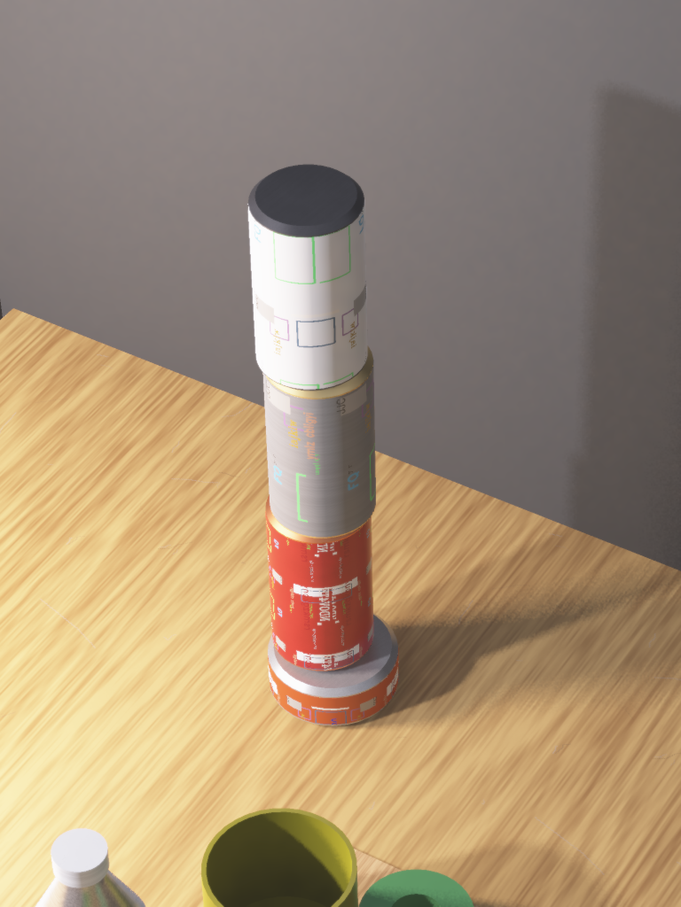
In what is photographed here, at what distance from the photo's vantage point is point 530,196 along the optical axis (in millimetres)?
1864

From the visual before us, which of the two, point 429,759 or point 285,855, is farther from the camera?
point 429,759

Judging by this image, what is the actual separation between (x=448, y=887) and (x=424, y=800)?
9.3 cm

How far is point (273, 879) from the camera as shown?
177.3cm

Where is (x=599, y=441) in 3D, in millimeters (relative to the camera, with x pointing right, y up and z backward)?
(174, 8, -1964)

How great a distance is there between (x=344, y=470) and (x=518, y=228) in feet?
0.751

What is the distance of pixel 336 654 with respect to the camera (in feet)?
6.142

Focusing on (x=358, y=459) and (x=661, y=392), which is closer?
(x=358, y=459)

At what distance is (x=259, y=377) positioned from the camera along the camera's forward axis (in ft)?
6.943

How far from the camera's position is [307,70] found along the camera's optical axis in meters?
1.905

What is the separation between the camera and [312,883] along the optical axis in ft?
5.810

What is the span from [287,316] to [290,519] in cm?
16.6

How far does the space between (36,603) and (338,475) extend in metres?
0.317

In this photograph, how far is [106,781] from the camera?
1.866m

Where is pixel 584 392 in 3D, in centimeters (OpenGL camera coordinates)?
(16.2, 4.0, -194.4)

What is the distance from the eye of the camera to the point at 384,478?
2.073m

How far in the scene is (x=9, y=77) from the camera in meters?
2.068

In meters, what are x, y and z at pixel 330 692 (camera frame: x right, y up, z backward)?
(-0.007, -0.153, -1.875)

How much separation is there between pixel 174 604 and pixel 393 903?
0.315 meters

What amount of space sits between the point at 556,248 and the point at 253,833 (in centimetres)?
42.8
